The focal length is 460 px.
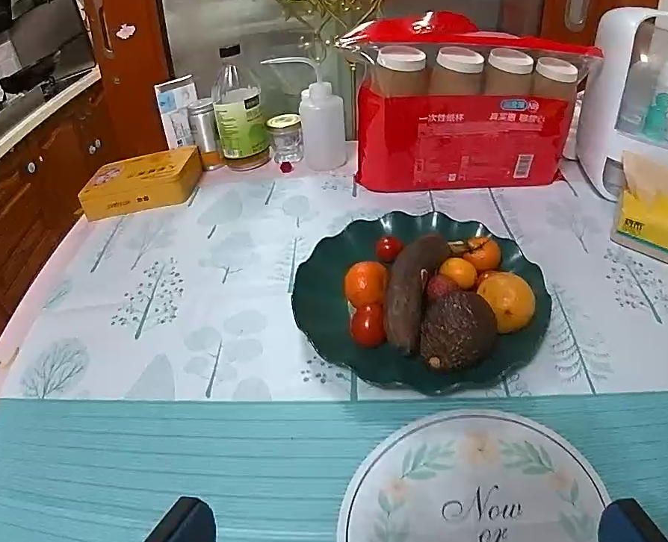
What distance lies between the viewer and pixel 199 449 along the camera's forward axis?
1.116 feet

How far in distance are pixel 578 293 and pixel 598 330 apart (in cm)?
5.6

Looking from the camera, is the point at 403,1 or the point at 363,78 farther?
the point at 403,1

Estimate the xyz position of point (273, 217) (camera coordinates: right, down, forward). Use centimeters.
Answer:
(-7.8, -7.0, 58.7)

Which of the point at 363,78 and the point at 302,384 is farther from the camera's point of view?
the point at 363,78

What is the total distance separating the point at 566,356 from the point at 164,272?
1.464 ft

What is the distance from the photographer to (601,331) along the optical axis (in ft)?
1.295

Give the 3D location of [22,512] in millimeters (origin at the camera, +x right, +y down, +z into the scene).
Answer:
(-292, 190, 301)

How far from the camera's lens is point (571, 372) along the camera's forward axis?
0.362 m

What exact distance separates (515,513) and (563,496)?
0.042 m

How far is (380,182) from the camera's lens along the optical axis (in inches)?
23.49

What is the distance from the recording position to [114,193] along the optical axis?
25.12 inches

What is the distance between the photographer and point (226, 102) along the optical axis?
640 millimetres

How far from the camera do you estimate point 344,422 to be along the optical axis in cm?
34.6

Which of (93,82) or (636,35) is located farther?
(93,82)

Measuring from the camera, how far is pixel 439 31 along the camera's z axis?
0.483m

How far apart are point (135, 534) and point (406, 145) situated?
50.0 cm

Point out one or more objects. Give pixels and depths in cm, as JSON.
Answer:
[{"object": "yellow tin", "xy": [141, 183], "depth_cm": 63.1}, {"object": "avocado", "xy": [457, 330], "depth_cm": 34.1}, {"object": "long brown sweet potato", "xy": [410, 293], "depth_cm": 38.0}, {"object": "yellow tissue pack", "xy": [666, 224], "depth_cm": 44.9}, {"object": "dark green scalloped plate", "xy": [323, 328], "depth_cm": 40.8}, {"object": "red paper-cup pack", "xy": [465, 127], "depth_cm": 53.3}]
